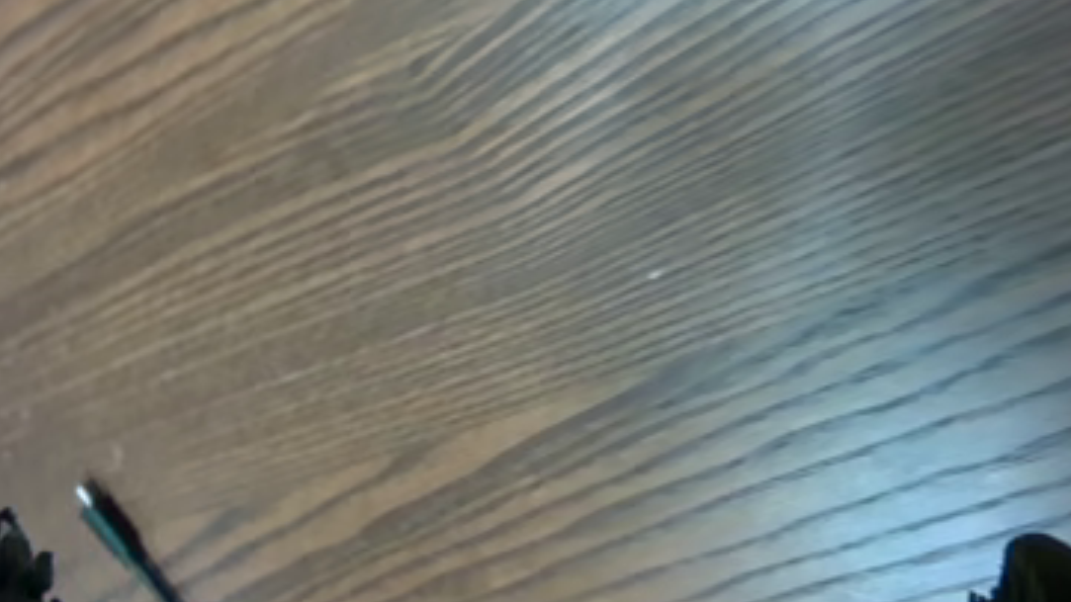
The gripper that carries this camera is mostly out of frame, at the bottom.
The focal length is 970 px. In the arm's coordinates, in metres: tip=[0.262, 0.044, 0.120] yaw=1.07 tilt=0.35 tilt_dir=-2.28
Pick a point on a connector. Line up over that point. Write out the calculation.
Connector: pixel (99, 505)
Going straight down, the gripper lands at: (734, 192)
Offset right in the image ~ -0.202 m
Offset up in the image ~ -0.135 m
Image right, in the arm's axes = (cos(yaw), sin(yaw)) = (cos(1.07), sin(1.07)) = (0.480, 0.877)
Image up, in the arm's axes = (-sin(yaw), cos(yaw)) = (-0.877, 0.480)
Move = offset right * image right + offset up * image up = -0.202 * (0.480, 0.877) + (-0.135) * (-0.877, 0.480) = (0.021, -0.242) m
Target = tip + move = (0.262, 0.044) + (0.021, -0.242) = (0.283, -0.198) m
Distance to move = sqrt(0.021**2 + (-0.242)**2) = 0.243 m
Lined up before the move (within 0.02 m)? 0.243 >= 0.02, so no
